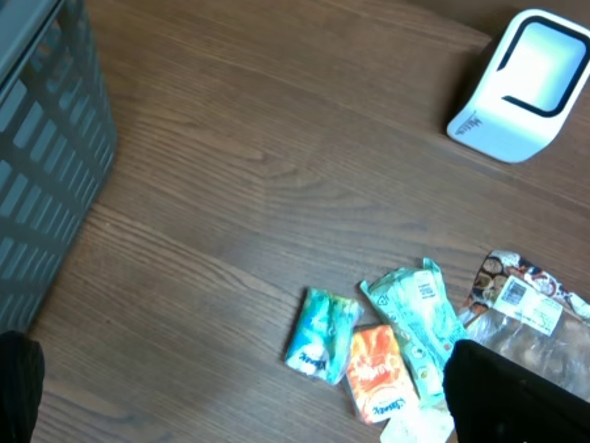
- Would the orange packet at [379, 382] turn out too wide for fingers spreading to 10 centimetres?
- No.
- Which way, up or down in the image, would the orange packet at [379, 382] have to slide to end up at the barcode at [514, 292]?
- Up.
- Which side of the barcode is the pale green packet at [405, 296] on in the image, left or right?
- Left.
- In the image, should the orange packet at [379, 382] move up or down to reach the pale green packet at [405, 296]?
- Up.
